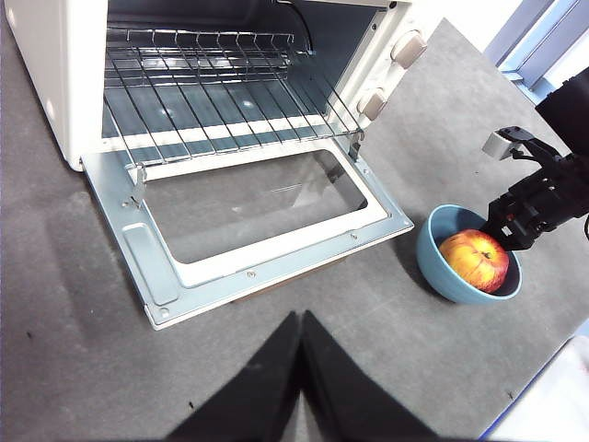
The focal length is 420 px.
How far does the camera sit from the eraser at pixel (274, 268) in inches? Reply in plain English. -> There isn't an eraser in this view.
Point (4, 51) is how far from the camera in inches? Reply in plain English. -> Point (4, 51) appears at a camera distance of 16.9 inches.
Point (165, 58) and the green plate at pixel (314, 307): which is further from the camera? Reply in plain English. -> I can't see the green plate here.
Does the door at pixel (184, 286) lie beyond 23 inches of the camera? Answer yes or no. -> No.
